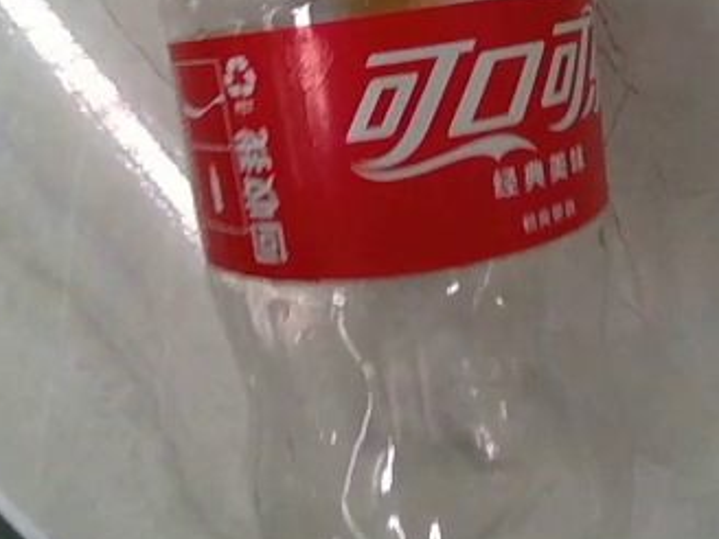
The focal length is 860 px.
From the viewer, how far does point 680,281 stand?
0.161 m

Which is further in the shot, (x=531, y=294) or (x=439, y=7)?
(x=531, y=294)

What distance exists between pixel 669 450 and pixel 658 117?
0.067m

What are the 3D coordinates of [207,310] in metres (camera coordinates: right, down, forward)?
(-0.030, 0.008, 0.174)

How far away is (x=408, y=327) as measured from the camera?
0.136 meters

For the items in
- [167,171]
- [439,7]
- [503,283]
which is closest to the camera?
[439,7]

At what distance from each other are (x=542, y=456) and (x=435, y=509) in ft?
0.073

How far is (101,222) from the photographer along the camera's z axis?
171 mm

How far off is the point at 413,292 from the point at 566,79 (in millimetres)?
41

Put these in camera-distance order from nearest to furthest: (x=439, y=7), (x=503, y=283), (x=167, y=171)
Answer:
(x=439, y=7)
(x=503, y=283)
(x=167, y=171)

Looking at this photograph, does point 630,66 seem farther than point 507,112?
Yes

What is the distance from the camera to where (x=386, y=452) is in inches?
6.07

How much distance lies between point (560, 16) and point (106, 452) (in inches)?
5.35

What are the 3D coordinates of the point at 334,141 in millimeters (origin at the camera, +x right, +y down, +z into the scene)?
(-3, -15, 99)

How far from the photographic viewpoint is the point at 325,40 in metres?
0.096

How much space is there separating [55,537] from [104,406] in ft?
0.121

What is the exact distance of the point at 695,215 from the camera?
15.6 centimetres

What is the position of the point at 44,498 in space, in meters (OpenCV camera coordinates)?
(-0.070, 0.051, 0.195)

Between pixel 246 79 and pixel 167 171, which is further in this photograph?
pixel 167 171

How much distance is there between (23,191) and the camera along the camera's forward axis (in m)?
0.171

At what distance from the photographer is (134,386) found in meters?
0.182

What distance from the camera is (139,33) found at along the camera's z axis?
158 mm

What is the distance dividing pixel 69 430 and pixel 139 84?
77mm
